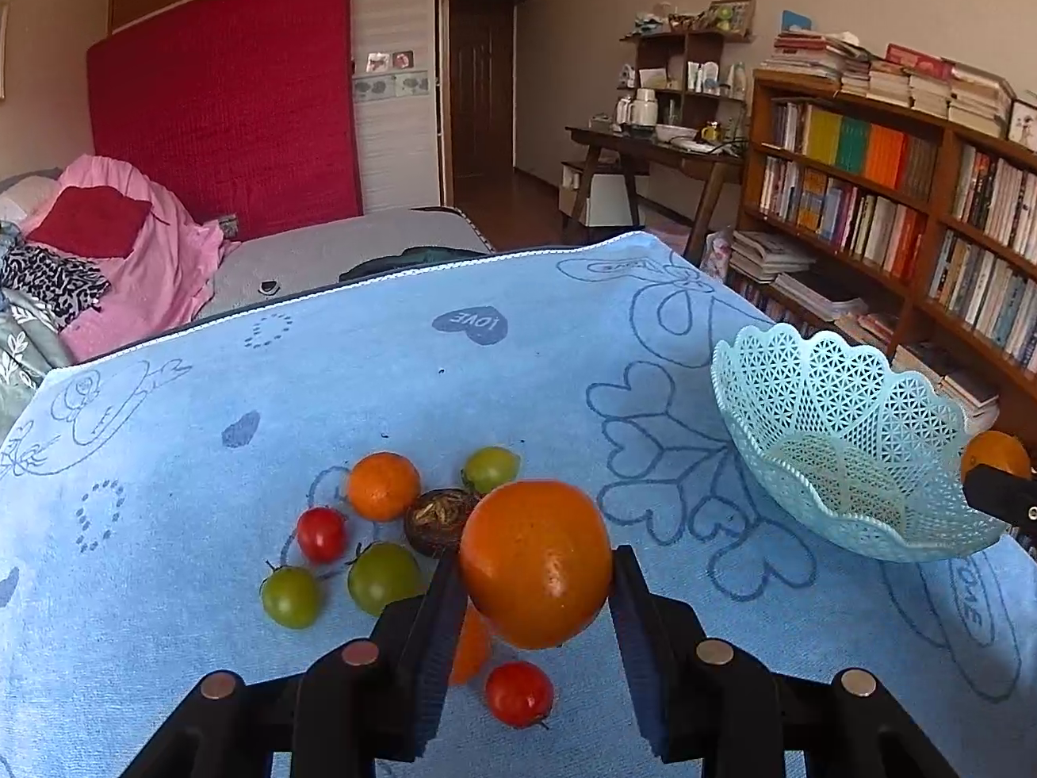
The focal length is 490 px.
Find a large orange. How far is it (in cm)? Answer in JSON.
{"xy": [535, 563], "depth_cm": 10.1}
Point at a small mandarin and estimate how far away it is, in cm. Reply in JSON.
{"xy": [382, 485], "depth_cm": 24.0}
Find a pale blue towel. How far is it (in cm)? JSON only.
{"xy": [147, 515], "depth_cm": 23.8}
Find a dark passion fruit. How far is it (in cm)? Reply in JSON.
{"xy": [438, 521], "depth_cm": 23.2}
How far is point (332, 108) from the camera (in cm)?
218.6
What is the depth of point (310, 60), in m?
1.948
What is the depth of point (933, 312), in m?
0.968
